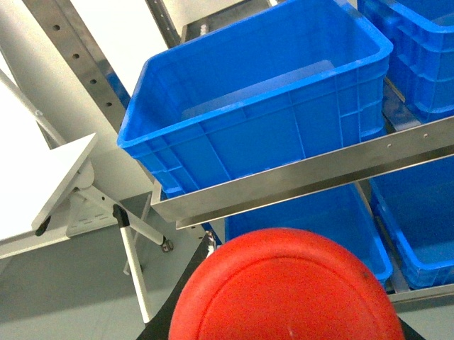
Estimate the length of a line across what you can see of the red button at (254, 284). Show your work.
True span ~ 5.4 cm
Edges: (186, 284), (379, 284)
Span in the image = 379 - 186 = 193 px
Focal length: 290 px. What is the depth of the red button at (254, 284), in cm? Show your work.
Depth = focal length * true span / span in the image = 290 * 5.4 / 193 = 8.1 cm
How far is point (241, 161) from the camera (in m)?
0.49
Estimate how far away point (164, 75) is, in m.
0.68
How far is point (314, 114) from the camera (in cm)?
42.7
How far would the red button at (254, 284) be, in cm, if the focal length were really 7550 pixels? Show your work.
Depth = focal length * true span / span in the image = 7550 * 5.4 / 193 = 211.2 cm
